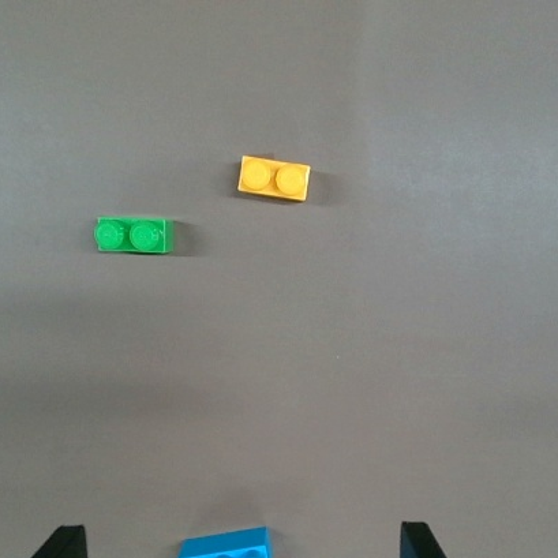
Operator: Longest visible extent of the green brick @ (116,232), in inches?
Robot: About 2.7 in
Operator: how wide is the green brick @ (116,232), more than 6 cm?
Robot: No
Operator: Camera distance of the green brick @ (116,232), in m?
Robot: About 0.476 m
